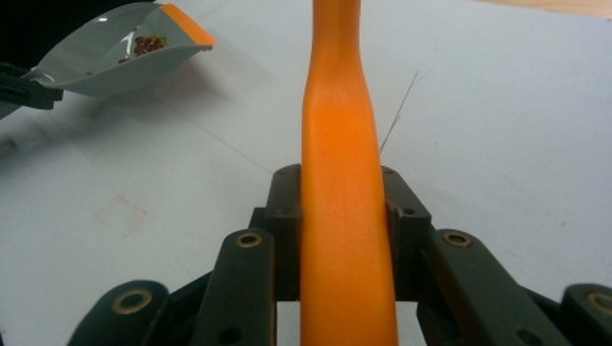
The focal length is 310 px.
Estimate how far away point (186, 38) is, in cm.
30.4
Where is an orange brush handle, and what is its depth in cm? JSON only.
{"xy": [347, 296], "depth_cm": 7.2}
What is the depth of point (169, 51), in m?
0.290
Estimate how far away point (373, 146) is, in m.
0.093
